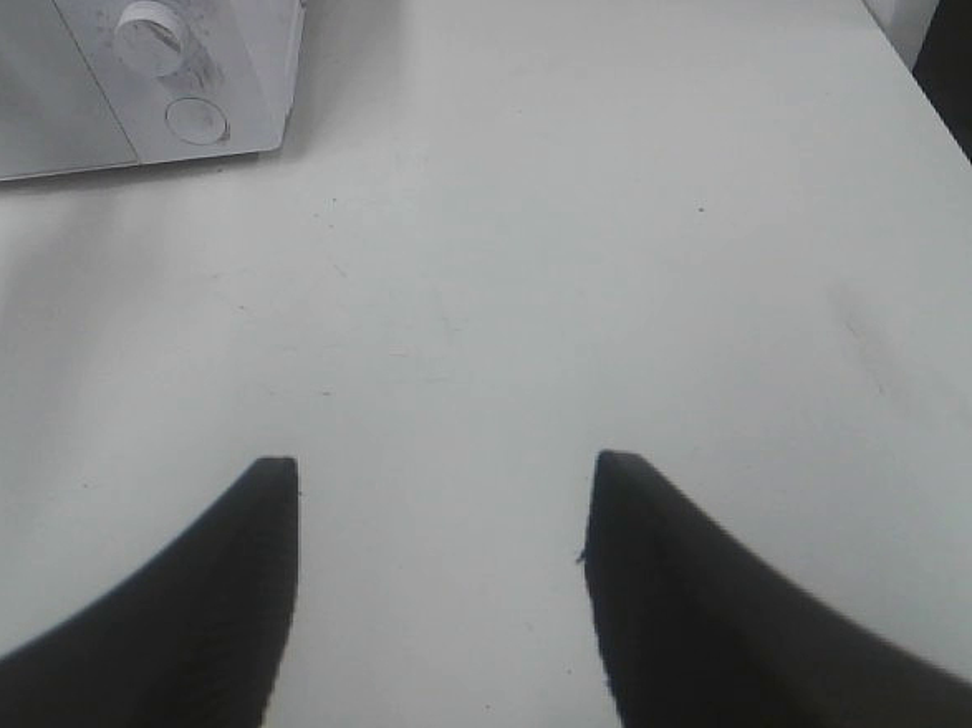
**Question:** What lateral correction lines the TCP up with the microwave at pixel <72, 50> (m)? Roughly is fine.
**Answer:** 0.20 metres left

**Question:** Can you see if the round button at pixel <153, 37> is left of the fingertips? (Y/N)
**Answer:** Y

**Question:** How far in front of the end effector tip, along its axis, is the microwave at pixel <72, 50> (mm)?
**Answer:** about 390 millimetres

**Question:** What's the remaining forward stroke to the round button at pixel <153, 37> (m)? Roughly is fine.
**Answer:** about 0.37 metres

